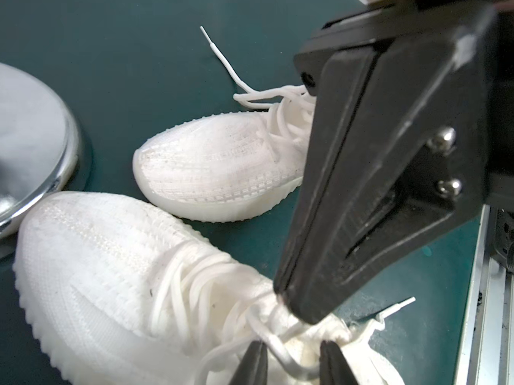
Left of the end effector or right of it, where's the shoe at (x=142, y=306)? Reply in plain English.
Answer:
Horizontally, the shoe at (x=142, y=306) is offset from the gripper to the left.
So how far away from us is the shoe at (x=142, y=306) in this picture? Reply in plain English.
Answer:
The shoe at (x=142, y=306) lies at roughly 13 cm from the camera.
